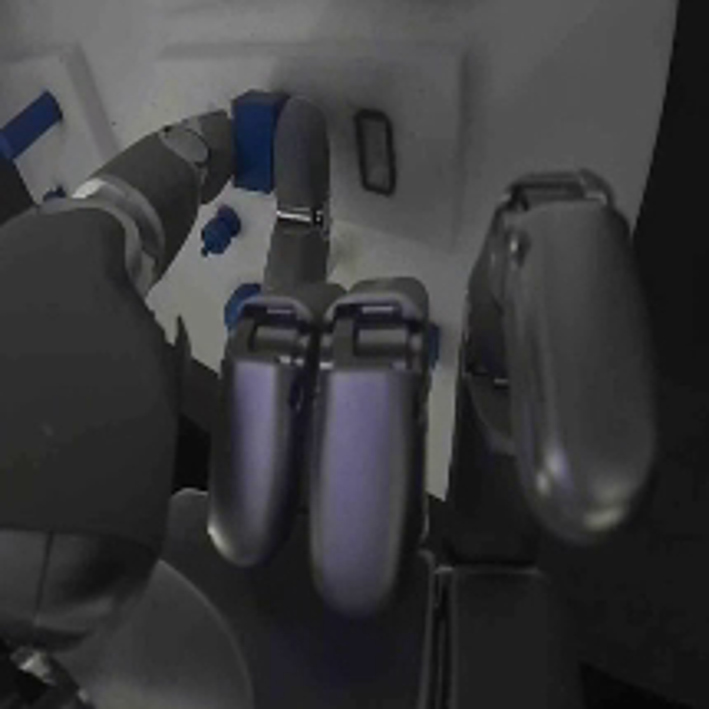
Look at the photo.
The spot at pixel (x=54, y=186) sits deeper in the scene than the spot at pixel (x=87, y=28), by 9.4 centimetres.
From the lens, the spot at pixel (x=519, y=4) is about 9.6 centimetres away.
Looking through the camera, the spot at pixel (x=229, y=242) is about 20.1 centimetres away.
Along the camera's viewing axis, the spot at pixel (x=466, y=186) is 13.7 centimetres out.
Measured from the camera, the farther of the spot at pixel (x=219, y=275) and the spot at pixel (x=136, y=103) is the spot at pixel (x=219, y=275).
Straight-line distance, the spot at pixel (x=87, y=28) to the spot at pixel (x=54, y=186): 13.2 centimetres.
